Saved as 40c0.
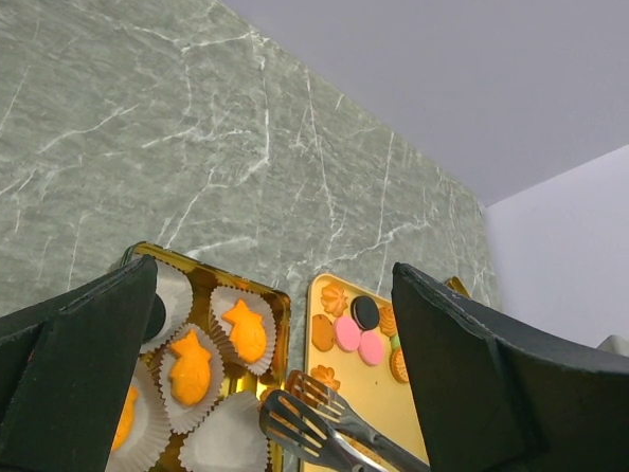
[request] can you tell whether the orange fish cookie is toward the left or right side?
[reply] left
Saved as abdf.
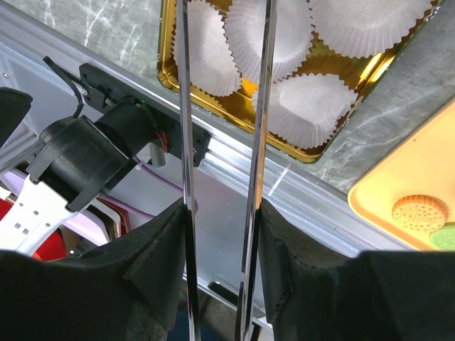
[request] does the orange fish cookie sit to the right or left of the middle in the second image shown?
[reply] right
